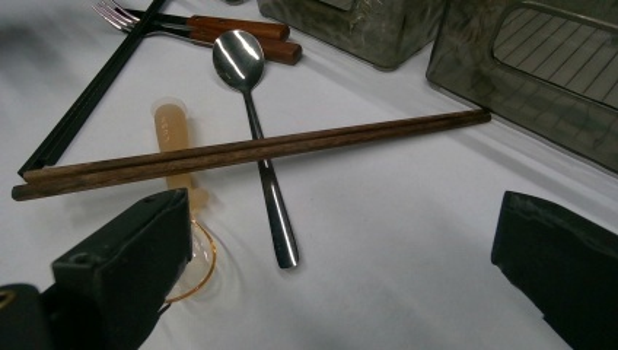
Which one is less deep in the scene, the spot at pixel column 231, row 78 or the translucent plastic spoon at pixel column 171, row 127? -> The translucent plastic spoon at pixel column 171, row 127
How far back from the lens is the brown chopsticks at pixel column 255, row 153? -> About 16.2 cm
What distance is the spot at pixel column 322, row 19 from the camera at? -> About 23.3 cm
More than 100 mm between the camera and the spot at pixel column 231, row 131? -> Yes
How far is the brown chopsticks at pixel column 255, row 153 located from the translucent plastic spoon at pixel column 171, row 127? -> About 6.0 cm
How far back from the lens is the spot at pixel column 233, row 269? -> About 14.2 cm
